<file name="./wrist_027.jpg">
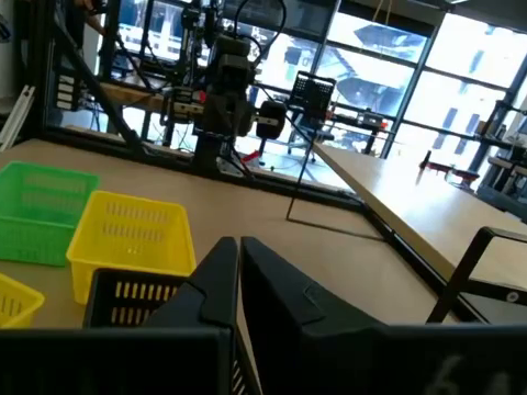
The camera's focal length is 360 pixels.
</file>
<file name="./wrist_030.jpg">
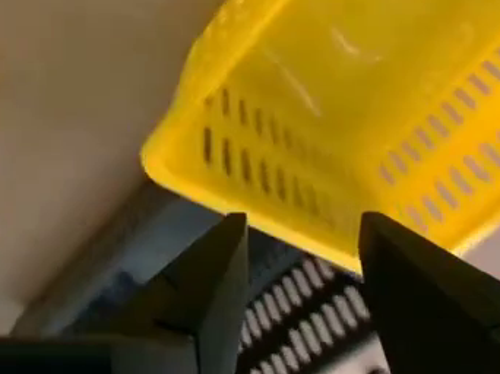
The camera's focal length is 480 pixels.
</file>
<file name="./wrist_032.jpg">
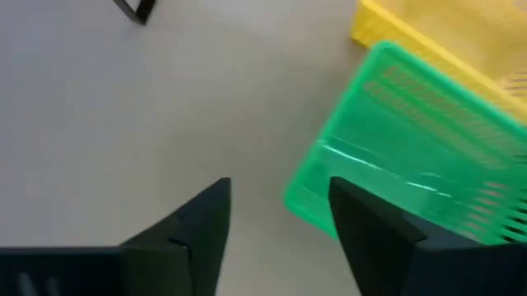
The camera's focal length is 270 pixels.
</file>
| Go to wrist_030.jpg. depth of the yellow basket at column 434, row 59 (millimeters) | 180 |
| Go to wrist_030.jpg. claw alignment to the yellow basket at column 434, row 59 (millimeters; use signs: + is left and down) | [-51, -29] |
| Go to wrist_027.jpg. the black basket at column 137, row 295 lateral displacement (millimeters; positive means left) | 78 |
